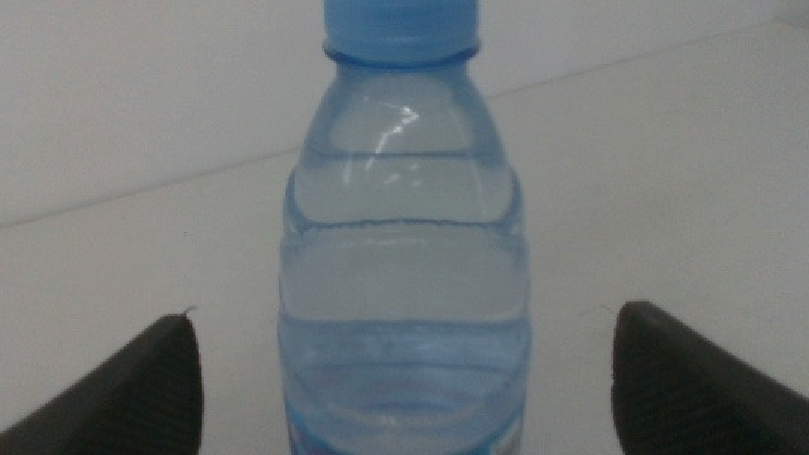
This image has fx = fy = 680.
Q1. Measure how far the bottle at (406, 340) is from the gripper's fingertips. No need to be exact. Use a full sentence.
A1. From the end effector fingertips to the bottle it is 17 centimeters.

